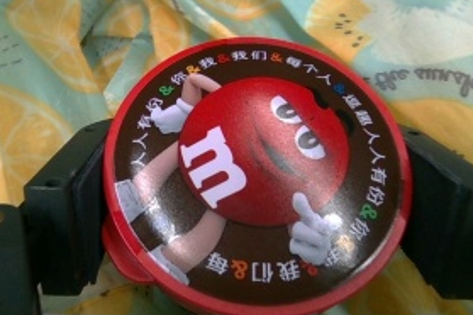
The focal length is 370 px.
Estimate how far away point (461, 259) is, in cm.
6.5
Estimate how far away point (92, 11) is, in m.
0.166
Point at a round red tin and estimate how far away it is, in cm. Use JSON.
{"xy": [256, 180], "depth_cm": 6.5}
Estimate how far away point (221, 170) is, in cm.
6.6
